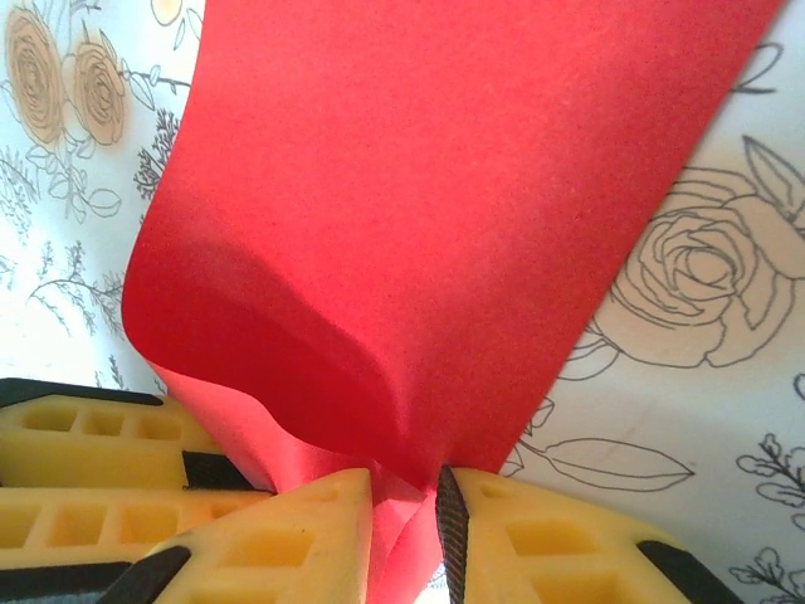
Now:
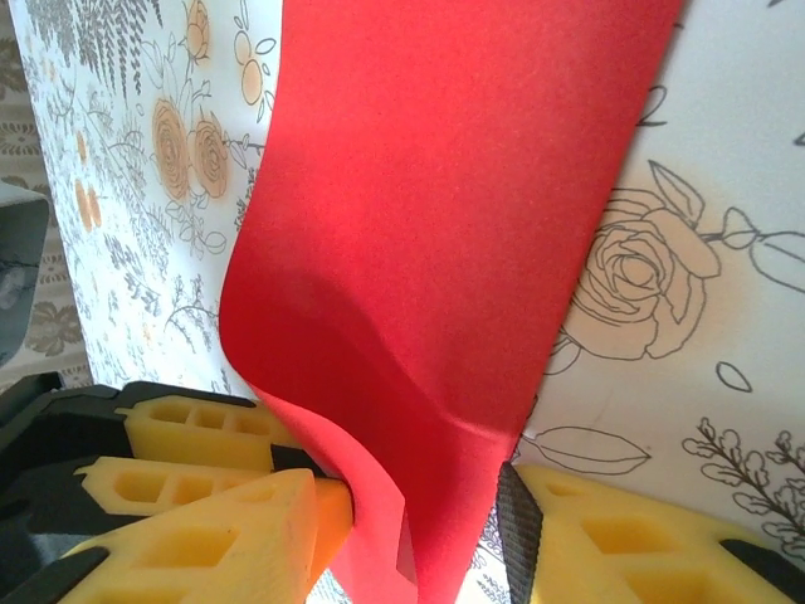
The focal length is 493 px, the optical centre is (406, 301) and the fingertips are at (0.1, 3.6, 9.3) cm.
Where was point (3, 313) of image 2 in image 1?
out of view
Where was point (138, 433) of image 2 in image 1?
[5, 449]
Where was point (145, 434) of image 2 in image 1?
[14, 450]
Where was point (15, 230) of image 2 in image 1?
out of view
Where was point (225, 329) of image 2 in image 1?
[131, 313]
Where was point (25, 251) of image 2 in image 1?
out of view
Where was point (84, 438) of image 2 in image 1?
out of view
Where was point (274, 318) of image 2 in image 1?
[203, 303]
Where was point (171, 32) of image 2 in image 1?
out of view
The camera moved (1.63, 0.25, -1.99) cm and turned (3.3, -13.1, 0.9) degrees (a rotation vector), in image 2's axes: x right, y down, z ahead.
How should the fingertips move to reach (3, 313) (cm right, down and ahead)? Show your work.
Same point in image 1: out of view, so can't triangulate
Depth by eye ≈ 11.9 cm
Right of the camera ≈ -9.9 cm
Down from the camera ≈ 0.3 cm
Offset = (right, down, depth) − fingertips = (-9.9, 0.3, 11.9) − (0.1, 3.6, 9.3) = (-10.0, -3.3, 2.6) cm
Between the fingers? no
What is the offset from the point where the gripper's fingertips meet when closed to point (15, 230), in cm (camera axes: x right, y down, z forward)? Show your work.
Same point in image 1: out of view, so can't triangulate
Depth by eye ≈ 11.3 cm
Right of the camera = (x − centre x) × depth ÷ focal length = (15 − 406) × 11.3 ÷ 493 = -9.0 cm
Down from the camera = (y − centre y) × depth ÷ focal length = (230 − 301) × 11.3 ÷ 493 = -1.6 cm
Offset = (right, down, depth) − fingertips = (-9.0, -1.6, 11.3) − (0.1, 3.6, 9.3) = (-9.1, -5.2, 2.0) cm
Between the fingers? no
